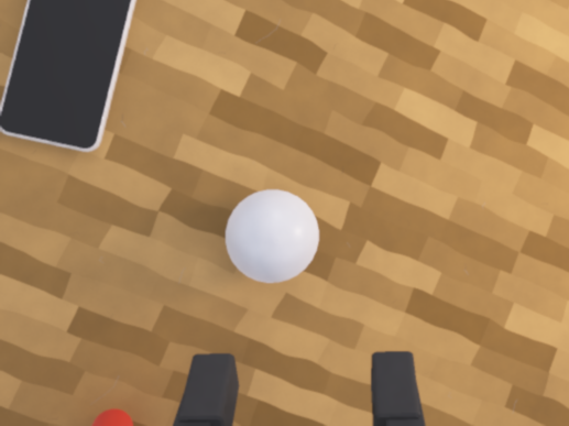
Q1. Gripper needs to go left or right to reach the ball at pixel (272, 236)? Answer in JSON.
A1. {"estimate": "left"}

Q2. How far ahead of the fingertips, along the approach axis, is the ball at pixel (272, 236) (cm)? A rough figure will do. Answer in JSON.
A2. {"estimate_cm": 22}

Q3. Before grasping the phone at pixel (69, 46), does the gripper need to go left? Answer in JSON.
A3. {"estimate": true}

